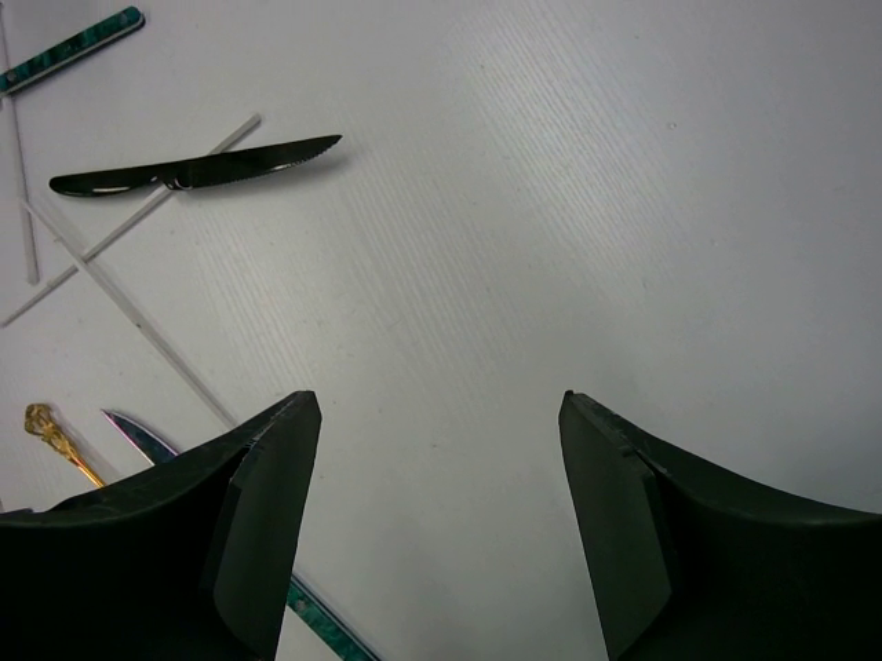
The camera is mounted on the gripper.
Report the distance the dark knife at x=234, y=165 lies ahead of the fingertips along the gripper's heading. Roughly is fine. Answer: 20 cm.
sideways move needed to align with the dark knife at x=234, y=165? Roughly is fine. Answer: 12 cm left.
State whether the gold utensil appears left or right of the gripper. Answer: Left.
